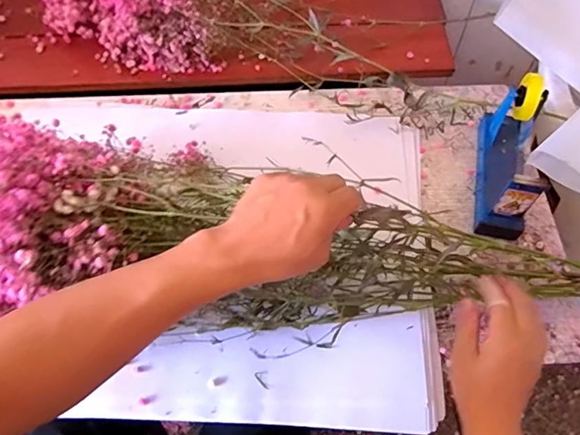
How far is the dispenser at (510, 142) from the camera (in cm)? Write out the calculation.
Edge pixels: (522, 77), (517, 238)
Physical size ≈ 22.2 cm
Size in pixels = sqrt((522 - 517)^2 + (238 - 77)^2) = 161 px
Focal length ≈ 450 px
Distance from the camera = focal length * physical size / size in pixels = 450 * 22.2 / 161 = 62.0 cm
